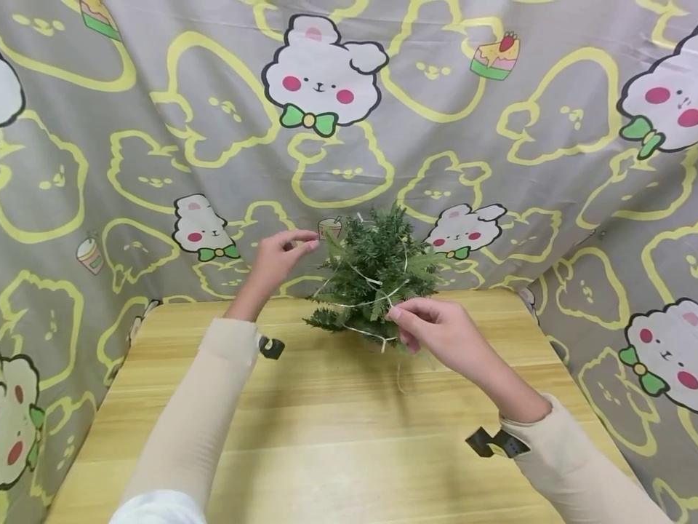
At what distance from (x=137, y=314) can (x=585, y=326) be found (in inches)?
39.94

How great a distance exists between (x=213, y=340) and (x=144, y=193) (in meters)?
0.423

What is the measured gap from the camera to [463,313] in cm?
36.5

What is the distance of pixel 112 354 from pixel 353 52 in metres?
0.803

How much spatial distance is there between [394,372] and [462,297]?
0.315m

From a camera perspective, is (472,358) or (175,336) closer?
(472,358)

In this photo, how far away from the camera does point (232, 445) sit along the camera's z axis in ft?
2.009

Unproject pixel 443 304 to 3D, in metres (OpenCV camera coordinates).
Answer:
(0.106, 0.053, 0.376)

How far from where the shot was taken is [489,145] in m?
0.669

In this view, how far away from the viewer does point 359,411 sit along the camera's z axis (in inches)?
26.70

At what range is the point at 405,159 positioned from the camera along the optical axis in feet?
2.172

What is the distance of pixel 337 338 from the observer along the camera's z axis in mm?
833

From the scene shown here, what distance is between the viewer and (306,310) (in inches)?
35.80

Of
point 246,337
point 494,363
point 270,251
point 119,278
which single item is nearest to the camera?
point 494,363

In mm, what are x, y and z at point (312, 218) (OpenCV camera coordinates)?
(-81, -108, 768)

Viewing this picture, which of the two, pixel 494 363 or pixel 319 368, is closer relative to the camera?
pixel 494 363

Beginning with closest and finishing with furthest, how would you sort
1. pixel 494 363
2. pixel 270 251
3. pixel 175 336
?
pixel 494 363
pixel 270 251
pixel 175 336

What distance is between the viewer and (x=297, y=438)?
2.058ft

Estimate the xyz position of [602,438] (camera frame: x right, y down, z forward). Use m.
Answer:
(0.487, 0.377, 0.635)

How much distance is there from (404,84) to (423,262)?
1.124 feet

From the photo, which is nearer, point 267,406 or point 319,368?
point 267,406

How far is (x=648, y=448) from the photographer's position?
563 millimetres

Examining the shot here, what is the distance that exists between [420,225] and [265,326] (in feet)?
1.552
